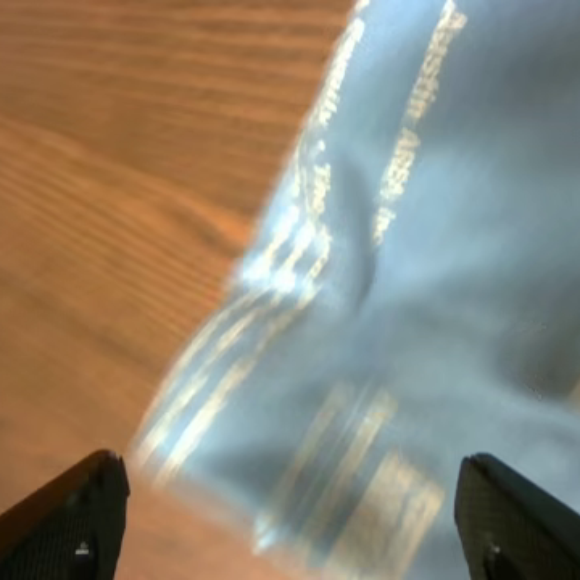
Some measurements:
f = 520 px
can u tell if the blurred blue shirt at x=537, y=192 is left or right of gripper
Right
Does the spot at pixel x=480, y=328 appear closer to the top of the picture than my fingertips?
Yes
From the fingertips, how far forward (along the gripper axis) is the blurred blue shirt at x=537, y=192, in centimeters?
6.4 cm
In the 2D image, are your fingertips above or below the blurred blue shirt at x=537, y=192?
Below
